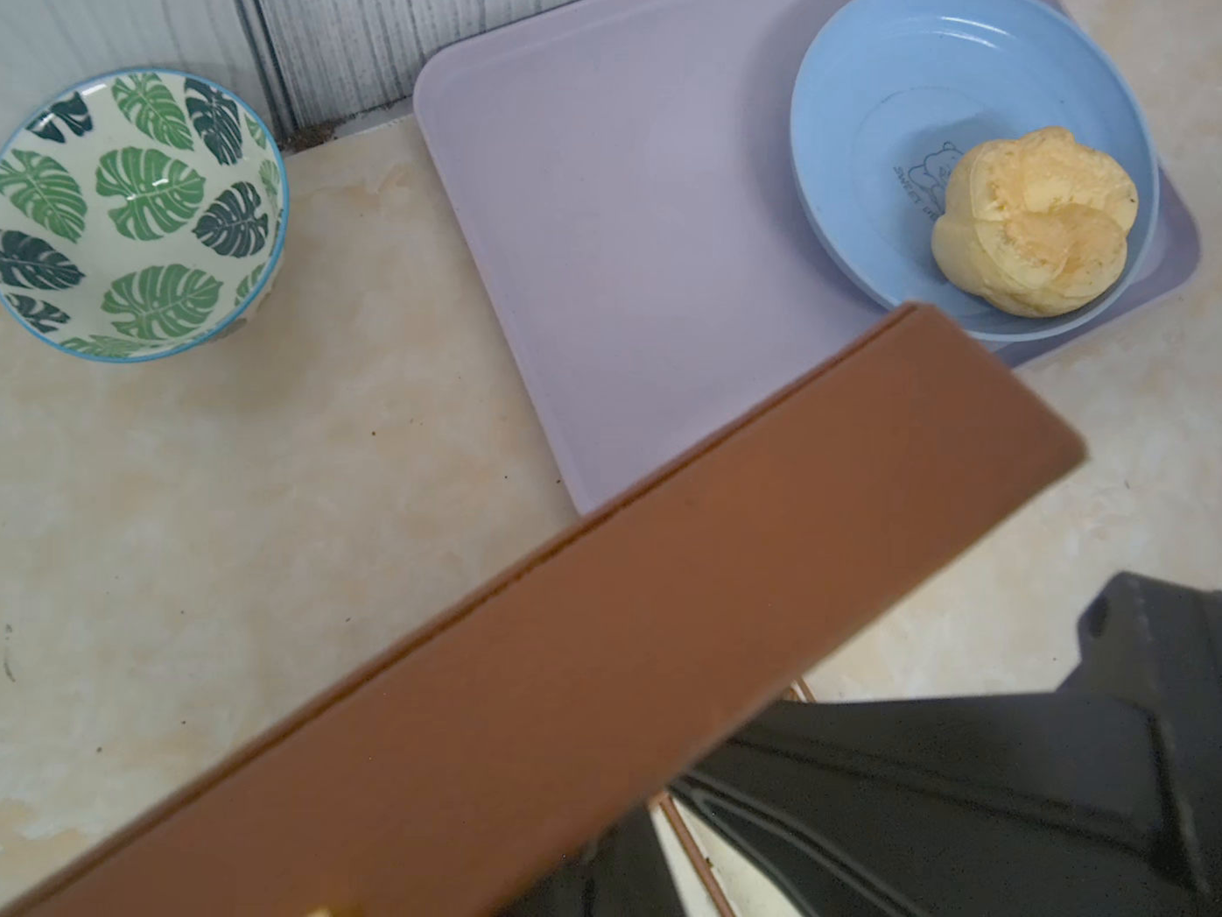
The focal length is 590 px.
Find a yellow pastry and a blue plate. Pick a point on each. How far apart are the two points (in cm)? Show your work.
Yellow pastry: pixel (1043, 200), depth ≈ 29.5 cm
Blue plate: pixel (944, 65), depth ≈ 34.0 cm
Gap in the image plane ≈ 9.1 cm
Depth gap = 34.0 - 29.5 = 4.5 cm
Distance = √(gap in the image plane² + depth gap²) = √(9.1² + 4.5²) = 10.2 cm
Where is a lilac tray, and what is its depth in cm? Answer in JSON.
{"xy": [606, 119], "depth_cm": 32.5}
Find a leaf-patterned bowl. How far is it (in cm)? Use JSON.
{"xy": [132, 214], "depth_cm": 28.3}
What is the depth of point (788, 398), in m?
0.07
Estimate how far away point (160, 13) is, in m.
0.24
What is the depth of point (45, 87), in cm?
24.9
